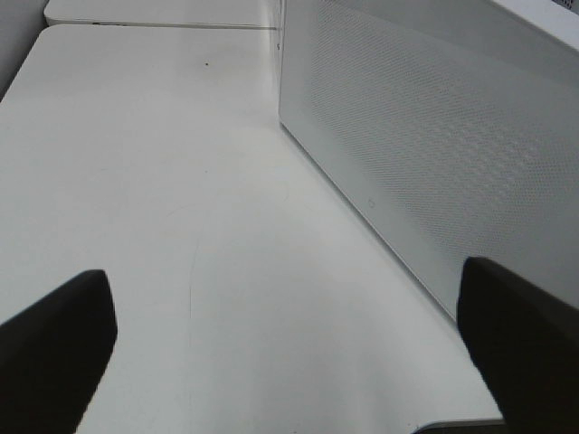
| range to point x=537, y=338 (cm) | 8.9 |
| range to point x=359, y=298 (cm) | 39.8 |
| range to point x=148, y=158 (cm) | 49.8 |
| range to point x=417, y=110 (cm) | 33.2 |
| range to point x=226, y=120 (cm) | 54.8 |
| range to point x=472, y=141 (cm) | 29.8 |
